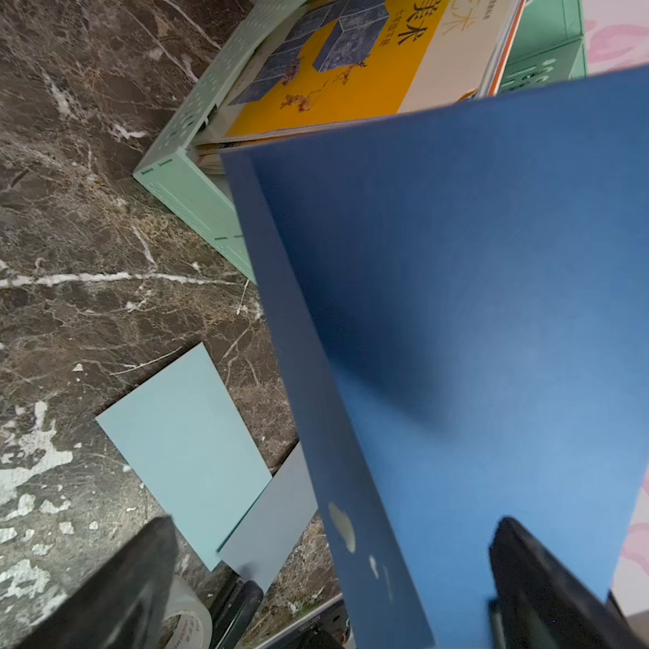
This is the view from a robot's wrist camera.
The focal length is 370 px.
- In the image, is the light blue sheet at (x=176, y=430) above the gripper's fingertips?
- Yes.
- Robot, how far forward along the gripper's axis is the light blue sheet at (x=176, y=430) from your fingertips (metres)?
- Close to 0.222 metres.
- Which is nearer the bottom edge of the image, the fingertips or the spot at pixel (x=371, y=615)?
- The spot at pixel (x=371, y=615) is closer to the bottom edge than the fingertips.
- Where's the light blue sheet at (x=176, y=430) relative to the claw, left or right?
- Hmm, left.
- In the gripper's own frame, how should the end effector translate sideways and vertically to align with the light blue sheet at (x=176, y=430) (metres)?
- Move the gripper 0.157 metres to the left and 0.162 metres down.
